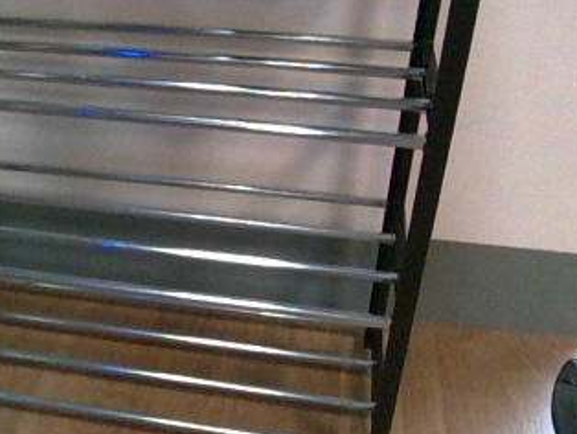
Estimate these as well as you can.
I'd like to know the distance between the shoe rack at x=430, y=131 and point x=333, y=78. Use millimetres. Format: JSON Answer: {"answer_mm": 221}
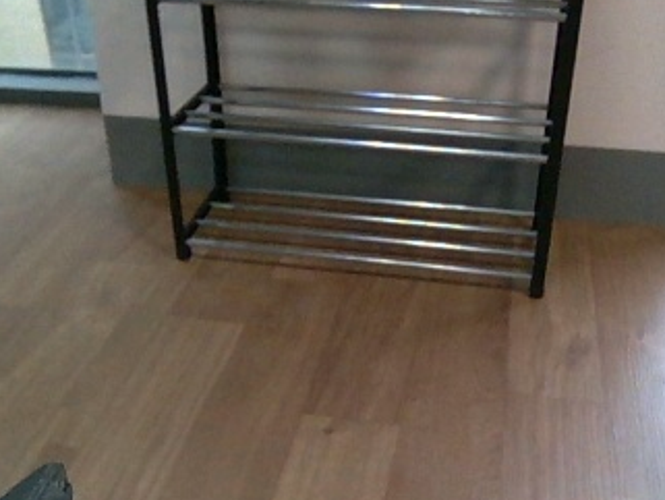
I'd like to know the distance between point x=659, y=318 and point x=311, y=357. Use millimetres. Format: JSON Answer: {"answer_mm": 444}
